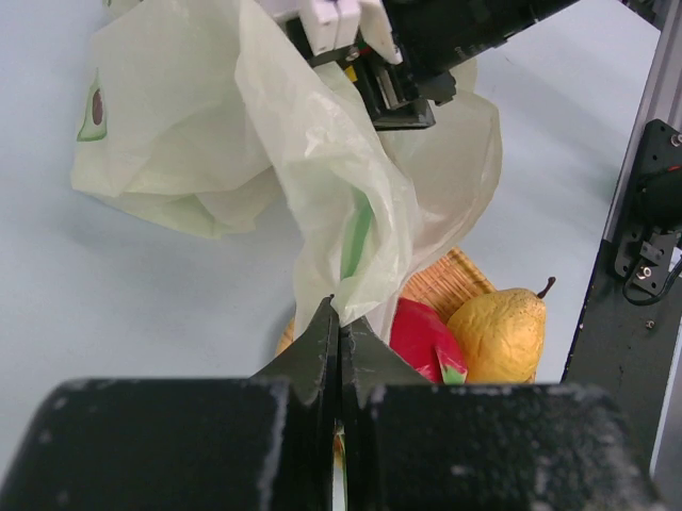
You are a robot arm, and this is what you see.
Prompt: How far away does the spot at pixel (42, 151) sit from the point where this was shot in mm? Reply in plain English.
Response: 307 mm or so.

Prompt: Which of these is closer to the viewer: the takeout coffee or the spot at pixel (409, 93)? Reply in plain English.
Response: I can't tell, because I don't see any takeout coffee.

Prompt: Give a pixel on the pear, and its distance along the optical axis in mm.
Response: (507, 333), 300 mm

